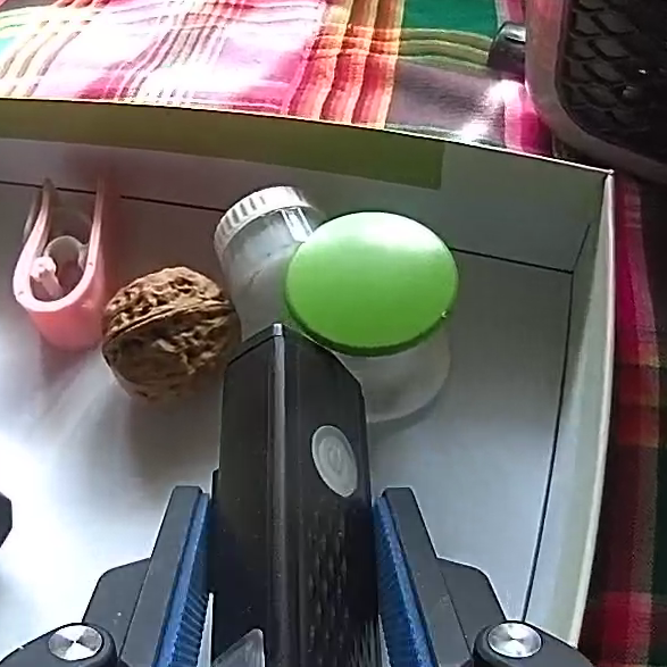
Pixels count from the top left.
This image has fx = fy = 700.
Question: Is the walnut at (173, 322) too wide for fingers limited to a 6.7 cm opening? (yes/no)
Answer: no

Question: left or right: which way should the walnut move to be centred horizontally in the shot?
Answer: right

